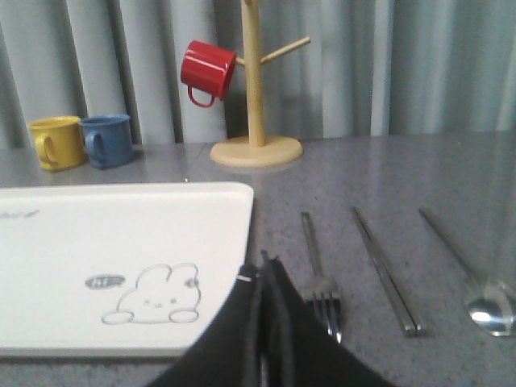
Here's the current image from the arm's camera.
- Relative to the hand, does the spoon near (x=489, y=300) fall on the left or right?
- Right, as far as I can tell.
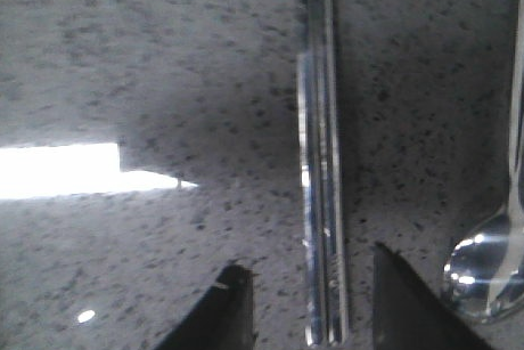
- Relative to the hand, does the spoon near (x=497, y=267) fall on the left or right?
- Right, as far as I can tell.
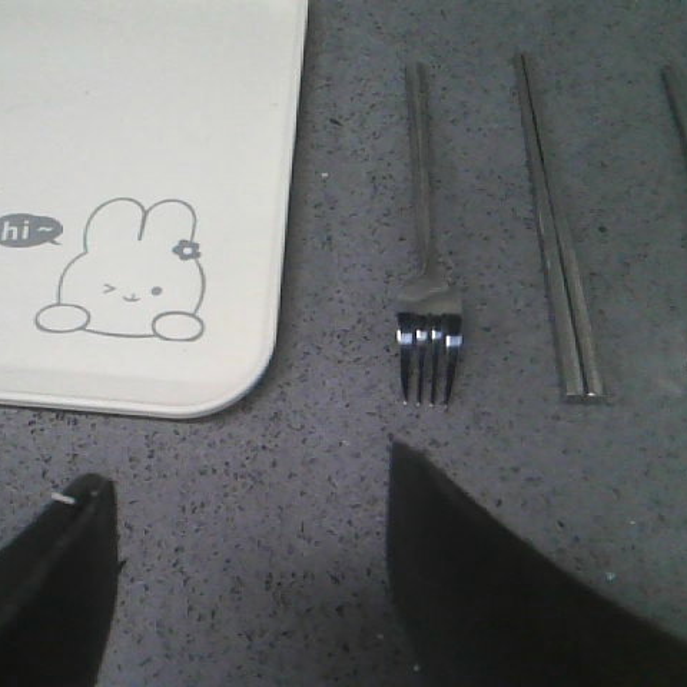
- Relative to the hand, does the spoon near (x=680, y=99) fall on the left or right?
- Right, as far as I can tell.
